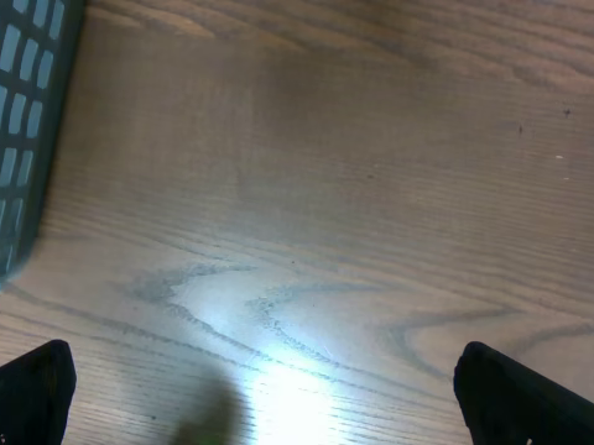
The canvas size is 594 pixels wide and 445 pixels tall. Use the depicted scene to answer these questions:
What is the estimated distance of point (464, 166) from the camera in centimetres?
33.7

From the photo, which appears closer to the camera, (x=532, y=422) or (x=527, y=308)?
(x=532, y=422)

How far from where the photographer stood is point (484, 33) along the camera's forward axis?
0.331 m

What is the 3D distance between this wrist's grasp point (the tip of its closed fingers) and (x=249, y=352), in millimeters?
261

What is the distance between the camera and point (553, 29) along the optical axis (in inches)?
13.10

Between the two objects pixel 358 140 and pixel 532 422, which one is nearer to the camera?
pixel 532 422

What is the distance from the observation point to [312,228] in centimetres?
33.7

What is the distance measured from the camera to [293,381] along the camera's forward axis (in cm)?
34.4

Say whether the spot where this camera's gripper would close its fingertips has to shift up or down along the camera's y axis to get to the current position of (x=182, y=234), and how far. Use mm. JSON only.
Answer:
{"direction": "up", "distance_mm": 24}

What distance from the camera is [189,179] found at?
13.03 inches

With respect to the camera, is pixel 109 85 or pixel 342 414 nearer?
pixel 109 85

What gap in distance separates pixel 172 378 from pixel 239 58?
27.8cm

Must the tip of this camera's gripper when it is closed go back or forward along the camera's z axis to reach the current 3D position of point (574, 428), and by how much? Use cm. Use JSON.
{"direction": "back", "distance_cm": 2.9}

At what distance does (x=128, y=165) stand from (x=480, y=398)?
31.3 centimetres

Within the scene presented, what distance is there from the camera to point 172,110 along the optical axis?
327mm

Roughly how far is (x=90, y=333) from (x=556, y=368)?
1.298 feet

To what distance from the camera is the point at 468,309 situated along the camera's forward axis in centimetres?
34.5

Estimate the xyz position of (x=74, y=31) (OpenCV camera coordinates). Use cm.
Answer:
(-17.8, -15.4, 30.6)

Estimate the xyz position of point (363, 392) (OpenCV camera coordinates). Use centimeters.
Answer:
(5.6, 14.5, 34.7)

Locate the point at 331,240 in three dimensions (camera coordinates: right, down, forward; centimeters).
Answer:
(2.7, 1.5, 33.8)

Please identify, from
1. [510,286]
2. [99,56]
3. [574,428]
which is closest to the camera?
[574,428]

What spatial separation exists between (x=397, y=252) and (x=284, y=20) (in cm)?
21.1

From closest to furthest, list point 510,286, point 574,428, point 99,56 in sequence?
1. point 574,428
2. point 99,56
3. point 510,286

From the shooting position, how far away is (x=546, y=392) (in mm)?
73

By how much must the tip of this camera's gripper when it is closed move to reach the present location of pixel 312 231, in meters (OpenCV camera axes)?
(0.022, -0.026, 0.242)

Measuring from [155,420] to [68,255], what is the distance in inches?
6.48
